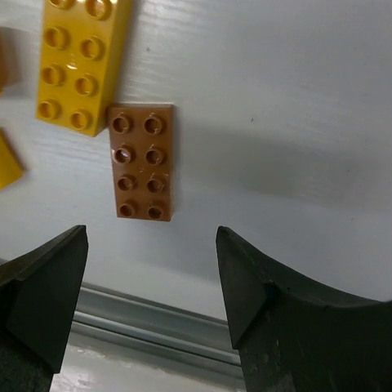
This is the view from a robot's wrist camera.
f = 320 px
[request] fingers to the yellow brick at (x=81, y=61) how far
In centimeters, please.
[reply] 8.3 cm
